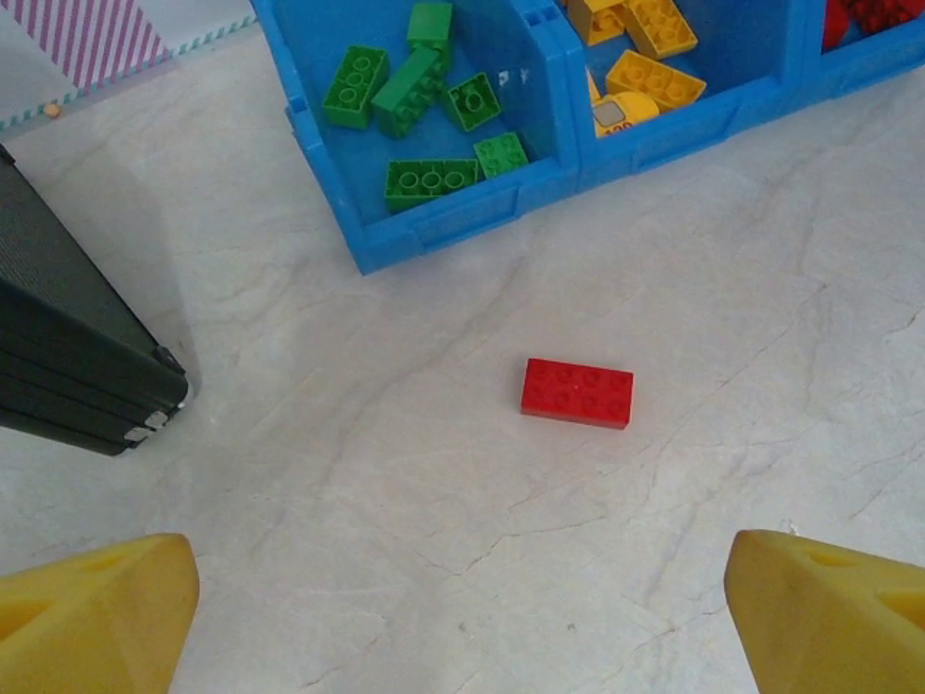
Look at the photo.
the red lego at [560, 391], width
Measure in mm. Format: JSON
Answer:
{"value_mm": 34}
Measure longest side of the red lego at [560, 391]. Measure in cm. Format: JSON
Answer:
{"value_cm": 6.3}
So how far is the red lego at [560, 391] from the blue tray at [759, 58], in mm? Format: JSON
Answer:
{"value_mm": 254}
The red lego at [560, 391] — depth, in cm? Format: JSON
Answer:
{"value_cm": 34.2}
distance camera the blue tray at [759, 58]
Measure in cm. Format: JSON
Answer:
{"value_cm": 36.4}
